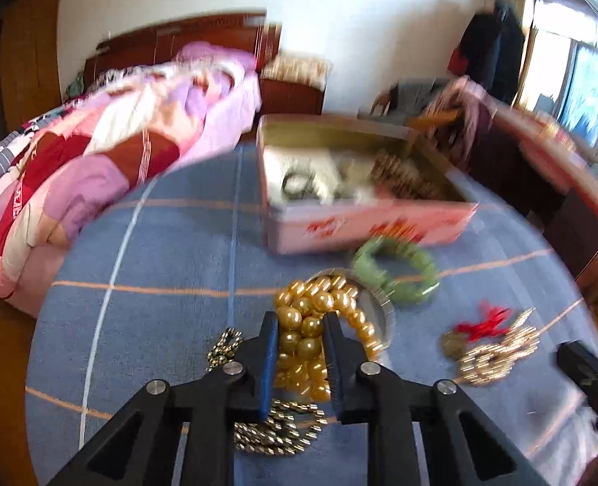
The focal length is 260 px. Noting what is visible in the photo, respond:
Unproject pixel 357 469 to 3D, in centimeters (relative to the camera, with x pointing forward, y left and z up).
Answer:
(9.0, -3.1, -11.6)

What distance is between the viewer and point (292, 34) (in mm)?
1692

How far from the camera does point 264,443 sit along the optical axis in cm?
9.5

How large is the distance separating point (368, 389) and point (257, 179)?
230mm

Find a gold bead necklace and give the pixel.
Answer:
(304, 338)

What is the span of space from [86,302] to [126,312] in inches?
1.47

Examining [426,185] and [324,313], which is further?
[426,185]

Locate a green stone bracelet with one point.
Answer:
(395, 273)

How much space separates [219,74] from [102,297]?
1.371 meters

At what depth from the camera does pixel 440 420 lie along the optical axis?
4.7cm

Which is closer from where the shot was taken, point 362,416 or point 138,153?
point 362,416

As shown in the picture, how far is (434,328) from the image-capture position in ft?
0.517

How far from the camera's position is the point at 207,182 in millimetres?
240

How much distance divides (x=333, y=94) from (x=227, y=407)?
8.349 feet

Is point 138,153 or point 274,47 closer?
point 138,153

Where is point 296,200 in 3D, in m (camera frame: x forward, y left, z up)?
(0.209, 0.002, 0.035)

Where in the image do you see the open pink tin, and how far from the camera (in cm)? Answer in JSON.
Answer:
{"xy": [362, 220], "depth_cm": 18.2}

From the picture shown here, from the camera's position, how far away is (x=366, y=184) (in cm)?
27.1

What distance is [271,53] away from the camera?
1.657 m

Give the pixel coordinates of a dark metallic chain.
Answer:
[277,430]

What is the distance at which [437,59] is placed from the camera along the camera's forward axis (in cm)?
174.2
